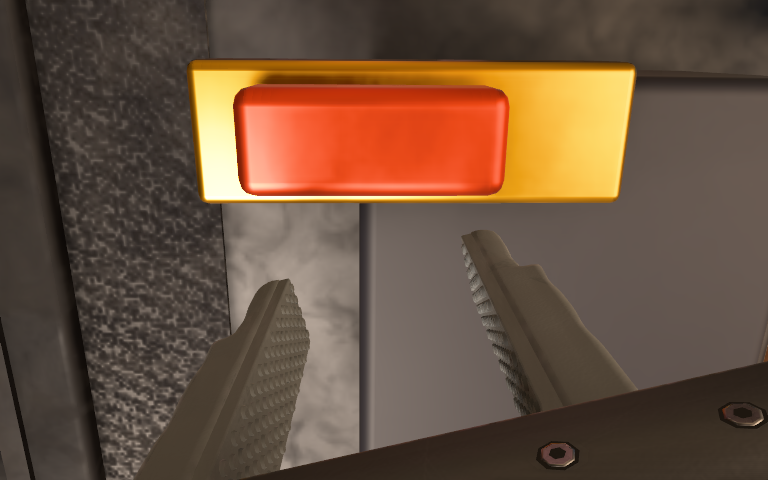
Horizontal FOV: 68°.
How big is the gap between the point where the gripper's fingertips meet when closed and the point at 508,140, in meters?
0.073

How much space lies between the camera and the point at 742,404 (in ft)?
0.211

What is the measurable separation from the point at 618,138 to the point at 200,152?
0.152 meters

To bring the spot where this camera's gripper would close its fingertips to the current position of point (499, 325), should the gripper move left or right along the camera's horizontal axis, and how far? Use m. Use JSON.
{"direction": "right", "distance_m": 0.025}

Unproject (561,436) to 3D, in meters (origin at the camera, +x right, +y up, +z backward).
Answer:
(0.021, -0.023, -0.067)

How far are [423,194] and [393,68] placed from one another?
0.046 m

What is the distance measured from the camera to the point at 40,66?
335mm

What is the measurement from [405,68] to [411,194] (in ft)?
0.148

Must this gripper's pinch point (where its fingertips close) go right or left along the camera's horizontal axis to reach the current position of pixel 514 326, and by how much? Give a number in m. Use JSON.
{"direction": "right", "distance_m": 0.027}

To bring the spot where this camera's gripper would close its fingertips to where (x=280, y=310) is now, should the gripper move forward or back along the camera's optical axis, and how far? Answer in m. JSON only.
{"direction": "back", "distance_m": 0.022}

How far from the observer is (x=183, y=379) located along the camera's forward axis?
40.3 cm

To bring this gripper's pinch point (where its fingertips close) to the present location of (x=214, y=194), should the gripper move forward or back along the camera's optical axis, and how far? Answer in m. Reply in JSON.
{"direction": "forward", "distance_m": 0.025}

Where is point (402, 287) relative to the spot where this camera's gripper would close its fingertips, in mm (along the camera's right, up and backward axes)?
(9, -6, -77)

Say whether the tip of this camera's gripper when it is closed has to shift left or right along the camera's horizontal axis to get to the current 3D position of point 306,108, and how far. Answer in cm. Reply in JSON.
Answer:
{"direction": "left", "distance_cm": 2.4}

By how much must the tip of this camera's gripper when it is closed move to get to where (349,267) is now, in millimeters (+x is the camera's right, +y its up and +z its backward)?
(-23, -2, -201)

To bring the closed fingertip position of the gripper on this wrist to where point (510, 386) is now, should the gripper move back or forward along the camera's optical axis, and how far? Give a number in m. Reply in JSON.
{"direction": "back", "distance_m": 0.058}

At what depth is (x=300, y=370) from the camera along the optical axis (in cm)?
16.6

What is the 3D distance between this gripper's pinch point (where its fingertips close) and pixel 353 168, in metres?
0.041

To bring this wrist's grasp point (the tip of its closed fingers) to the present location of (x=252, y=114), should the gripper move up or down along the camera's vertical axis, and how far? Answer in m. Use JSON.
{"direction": "up", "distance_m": 0.056}

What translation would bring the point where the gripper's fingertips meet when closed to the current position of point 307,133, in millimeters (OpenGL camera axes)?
(-24, 50, 3)
